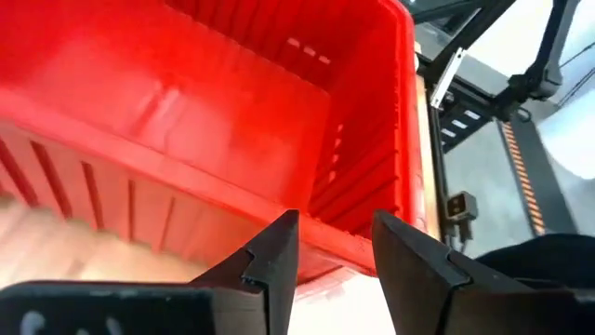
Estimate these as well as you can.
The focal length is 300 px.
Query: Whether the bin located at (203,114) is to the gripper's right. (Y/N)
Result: N
